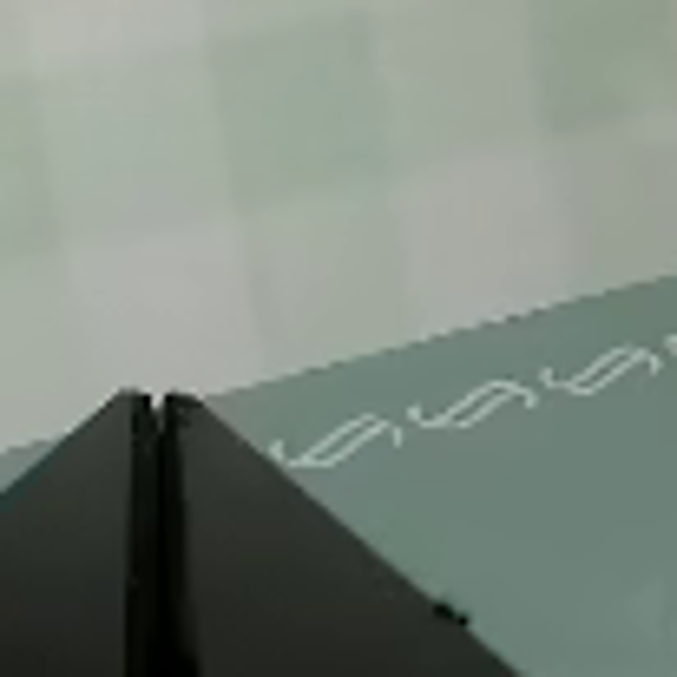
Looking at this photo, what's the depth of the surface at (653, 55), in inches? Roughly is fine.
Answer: 15 inches
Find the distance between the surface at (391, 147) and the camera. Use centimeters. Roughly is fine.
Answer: 37 centimeters
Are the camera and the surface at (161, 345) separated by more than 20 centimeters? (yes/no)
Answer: Yes
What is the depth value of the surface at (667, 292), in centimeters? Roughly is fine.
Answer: 40 centimeters
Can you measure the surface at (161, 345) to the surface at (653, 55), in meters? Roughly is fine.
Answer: 0.14 meters
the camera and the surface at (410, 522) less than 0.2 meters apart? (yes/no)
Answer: No
